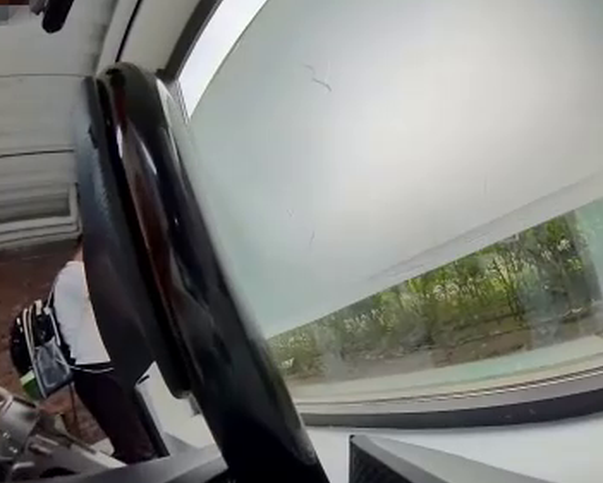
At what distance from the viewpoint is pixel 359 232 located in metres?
0.702

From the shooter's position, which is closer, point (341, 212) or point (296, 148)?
point (341, 212)

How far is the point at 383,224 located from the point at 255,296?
62.7 centimetres

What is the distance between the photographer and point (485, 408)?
38.6 centimetres

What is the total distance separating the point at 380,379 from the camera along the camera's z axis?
2.239 ft

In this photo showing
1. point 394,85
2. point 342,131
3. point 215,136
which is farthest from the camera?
point 215,136

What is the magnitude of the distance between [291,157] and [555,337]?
875 mm

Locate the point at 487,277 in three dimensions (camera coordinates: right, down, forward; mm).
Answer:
(410, 60, 500)

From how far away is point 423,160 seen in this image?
1.890 ft

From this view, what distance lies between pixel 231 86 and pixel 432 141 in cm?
90.3

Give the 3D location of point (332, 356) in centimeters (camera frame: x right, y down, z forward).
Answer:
(10.3, 37.9, 80.1)

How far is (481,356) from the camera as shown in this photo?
49.9 centimetres

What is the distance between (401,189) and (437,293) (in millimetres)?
263

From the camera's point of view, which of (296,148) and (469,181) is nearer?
(469,181)

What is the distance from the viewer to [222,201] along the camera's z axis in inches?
46.25

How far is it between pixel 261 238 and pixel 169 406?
1329 mm

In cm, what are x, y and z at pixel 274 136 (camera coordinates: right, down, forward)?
(-9.5, -36.5, 91.8)

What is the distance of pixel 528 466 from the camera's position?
22.7 centimetres

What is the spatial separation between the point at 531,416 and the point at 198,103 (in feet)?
5.664

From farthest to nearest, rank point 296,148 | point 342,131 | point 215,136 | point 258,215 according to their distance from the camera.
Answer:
point 215,136
point 258,215
point 296,148
point 342,131

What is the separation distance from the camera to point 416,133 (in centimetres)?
58.3

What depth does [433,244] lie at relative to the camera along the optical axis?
1.852 feet

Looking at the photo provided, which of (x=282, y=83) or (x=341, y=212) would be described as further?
(x=282, y=83)
